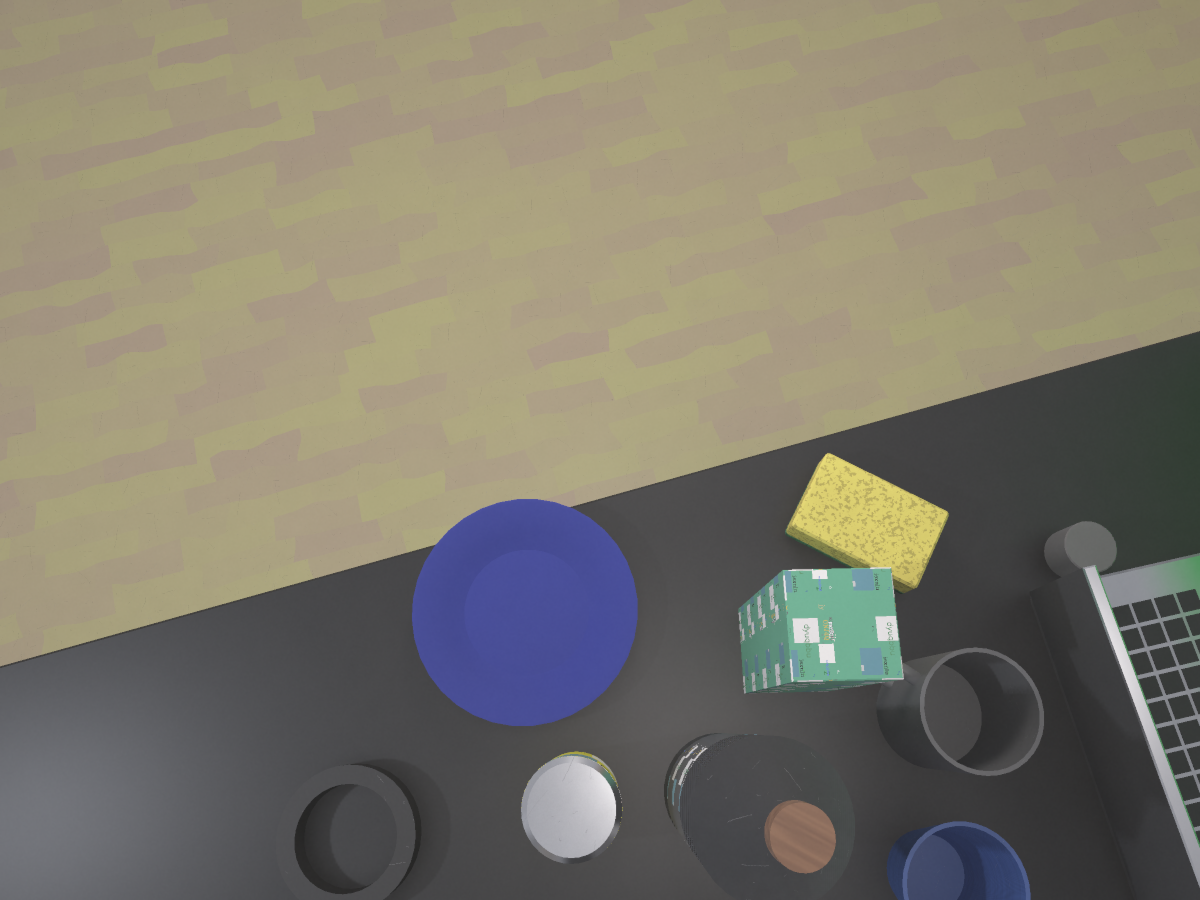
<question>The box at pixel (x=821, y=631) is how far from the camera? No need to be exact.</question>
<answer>22 in</answer>
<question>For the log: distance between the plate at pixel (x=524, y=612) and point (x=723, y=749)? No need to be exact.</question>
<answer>11 in</answer>
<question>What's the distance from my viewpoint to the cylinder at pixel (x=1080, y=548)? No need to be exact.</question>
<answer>29 in</answer>
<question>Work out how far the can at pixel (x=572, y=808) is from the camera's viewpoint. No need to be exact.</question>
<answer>24 in</answer>
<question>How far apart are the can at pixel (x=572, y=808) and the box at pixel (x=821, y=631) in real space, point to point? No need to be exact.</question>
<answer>8 in</answer>
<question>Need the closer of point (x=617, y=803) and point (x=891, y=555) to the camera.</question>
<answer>Point (x=617, y=803)</answer>
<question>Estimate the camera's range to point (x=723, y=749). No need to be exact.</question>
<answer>20 in</answer>
